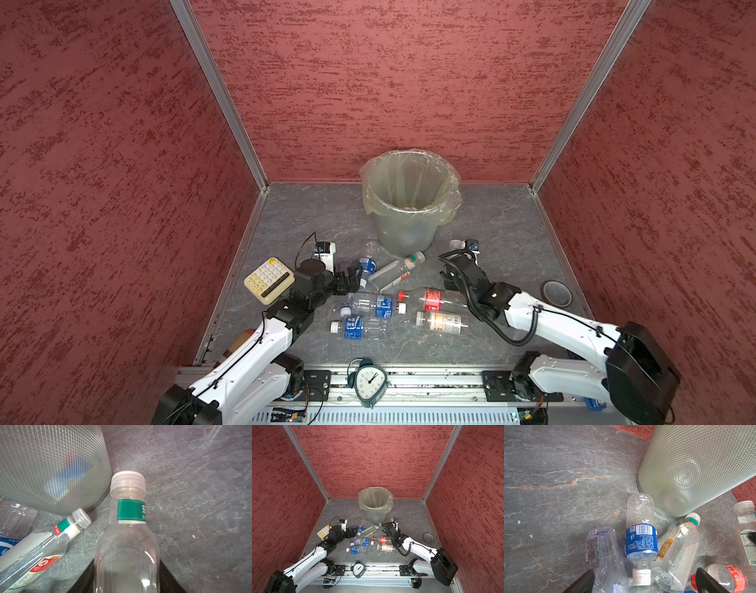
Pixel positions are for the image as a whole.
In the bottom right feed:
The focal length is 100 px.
I need to center on the crushed bottle @ (605, 551). Shift left or right? -> The crushed bottle @ (605, 551)? left.
How far does the arm still need to advance before the fingertips are even with the blue-label bottle @ (641, 542)? -> The blue-label bottle @ (641, 542) is 2.9 inches ahead.
Sighting down the gripper, is the blue-label bottle @ (641, 542) within 2 inches of that line? -> Yes.
Would moving the gripper 1 inch in its pointing direction leave it still before the crushed bottle @ (605, 551)? -> Yes.
